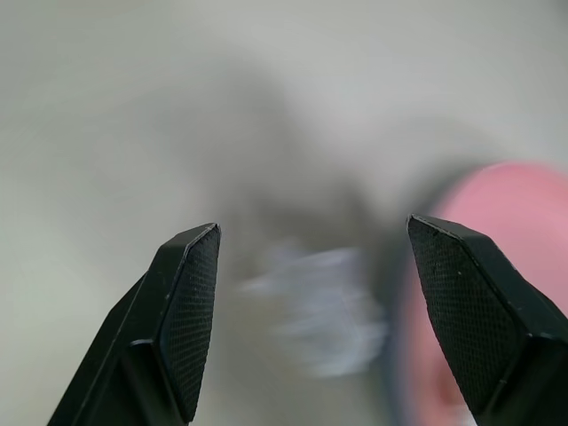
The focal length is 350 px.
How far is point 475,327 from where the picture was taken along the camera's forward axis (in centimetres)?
6.9

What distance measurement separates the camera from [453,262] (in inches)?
3.01

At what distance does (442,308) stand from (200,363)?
0.057 metres

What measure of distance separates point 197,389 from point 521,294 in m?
0.066

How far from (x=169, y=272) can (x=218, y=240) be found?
34 millimetres

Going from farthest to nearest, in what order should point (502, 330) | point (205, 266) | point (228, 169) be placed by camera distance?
point (228, 169) > point (205, 266) > point (502, 330)

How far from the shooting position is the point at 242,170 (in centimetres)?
15.9

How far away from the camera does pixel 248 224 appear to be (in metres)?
0.149

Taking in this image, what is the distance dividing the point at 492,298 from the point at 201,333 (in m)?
0.059

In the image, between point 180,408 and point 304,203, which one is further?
point 304,203

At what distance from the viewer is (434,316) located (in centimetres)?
8.7

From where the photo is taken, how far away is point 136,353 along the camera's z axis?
5.8cm

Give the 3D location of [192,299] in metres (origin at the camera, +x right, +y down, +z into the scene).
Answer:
(-0.018, 0.018, 0.073)

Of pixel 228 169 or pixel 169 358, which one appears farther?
pixel 228 169

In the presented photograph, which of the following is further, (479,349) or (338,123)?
(338,123)

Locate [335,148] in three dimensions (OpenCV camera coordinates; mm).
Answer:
(29, -33, 184)

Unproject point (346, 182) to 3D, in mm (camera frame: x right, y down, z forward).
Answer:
(34, -15, 179)

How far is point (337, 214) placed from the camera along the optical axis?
169 millimetres

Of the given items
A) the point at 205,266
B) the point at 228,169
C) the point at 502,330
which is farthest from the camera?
the point at 228,169

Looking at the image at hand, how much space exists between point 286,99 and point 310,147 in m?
0.029

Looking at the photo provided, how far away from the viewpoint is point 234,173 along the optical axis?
15.7 cm

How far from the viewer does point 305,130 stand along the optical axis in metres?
0.181

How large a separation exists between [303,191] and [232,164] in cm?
3.5
